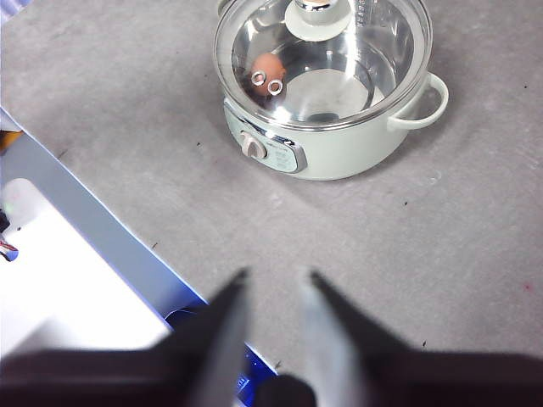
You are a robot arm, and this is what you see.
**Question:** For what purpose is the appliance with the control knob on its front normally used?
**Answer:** Cooking or heating food

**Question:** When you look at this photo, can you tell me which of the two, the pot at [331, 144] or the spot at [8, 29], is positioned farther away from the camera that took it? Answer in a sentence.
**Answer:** Comparing the spot at [8, 29] and the pot at [331, 144], the more distant object is the spot at [8, 29].

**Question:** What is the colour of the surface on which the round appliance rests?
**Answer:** The surface is grey.

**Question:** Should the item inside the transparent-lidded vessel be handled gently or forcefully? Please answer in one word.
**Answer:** Gently

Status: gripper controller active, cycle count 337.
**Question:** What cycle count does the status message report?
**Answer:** The reported cycle count is 337.

